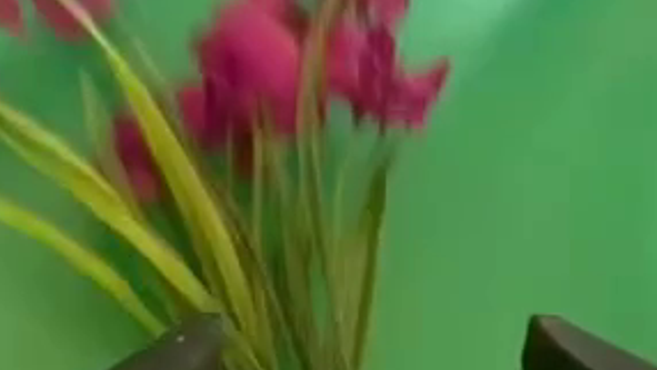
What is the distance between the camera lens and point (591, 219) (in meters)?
0.299

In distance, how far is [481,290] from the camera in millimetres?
260

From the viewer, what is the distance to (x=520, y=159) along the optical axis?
0.296m

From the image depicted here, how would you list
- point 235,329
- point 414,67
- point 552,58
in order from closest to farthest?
point 235,329 → point 414,67 → point 552,58

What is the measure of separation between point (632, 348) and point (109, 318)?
0.622ft

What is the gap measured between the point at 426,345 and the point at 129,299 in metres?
0.097

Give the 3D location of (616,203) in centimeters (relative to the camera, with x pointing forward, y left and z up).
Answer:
(30.9, -11.6, -0.8)

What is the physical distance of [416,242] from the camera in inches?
10.13

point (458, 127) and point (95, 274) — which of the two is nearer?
point (95, 274)

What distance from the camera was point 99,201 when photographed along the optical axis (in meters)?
0.209

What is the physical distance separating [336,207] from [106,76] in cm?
8.4

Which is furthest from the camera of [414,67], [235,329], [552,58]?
[552,58]

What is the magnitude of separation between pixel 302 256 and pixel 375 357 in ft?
0.134

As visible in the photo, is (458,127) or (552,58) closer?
(458,127)

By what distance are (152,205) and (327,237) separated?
0.054 meters

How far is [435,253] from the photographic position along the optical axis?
0.846 ft

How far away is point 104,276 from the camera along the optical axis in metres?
0.203

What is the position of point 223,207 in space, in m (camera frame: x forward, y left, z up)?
(0.214, 0.031, -0.007)

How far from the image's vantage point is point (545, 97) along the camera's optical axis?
318 millimetres

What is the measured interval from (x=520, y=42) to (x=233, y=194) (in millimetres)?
166

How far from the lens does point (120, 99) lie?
227 millimetres

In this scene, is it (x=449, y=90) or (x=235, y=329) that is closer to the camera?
(x=235, y=329)

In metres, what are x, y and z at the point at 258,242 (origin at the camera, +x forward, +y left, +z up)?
(0.217, 0.021, -0.017)
